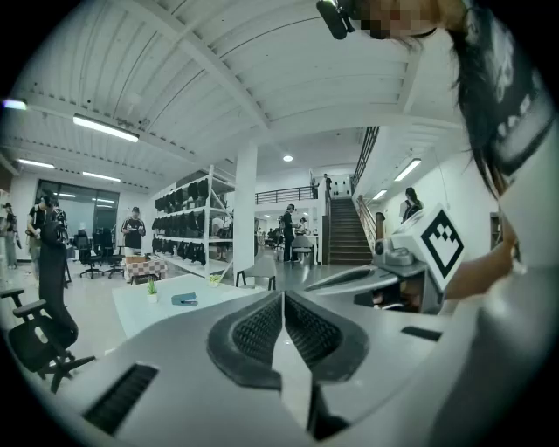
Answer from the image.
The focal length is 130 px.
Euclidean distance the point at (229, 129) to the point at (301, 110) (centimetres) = 129.2
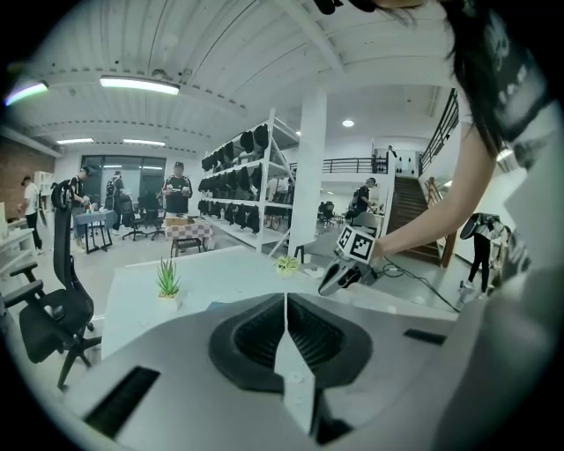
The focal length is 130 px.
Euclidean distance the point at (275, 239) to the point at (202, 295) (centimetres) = 127.1
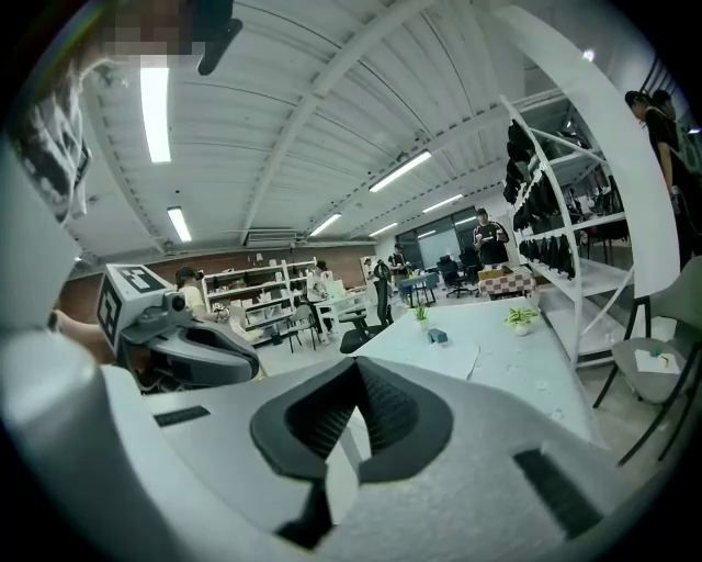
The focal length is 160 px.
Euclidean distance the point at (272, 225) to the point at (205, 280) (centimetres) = 205.4
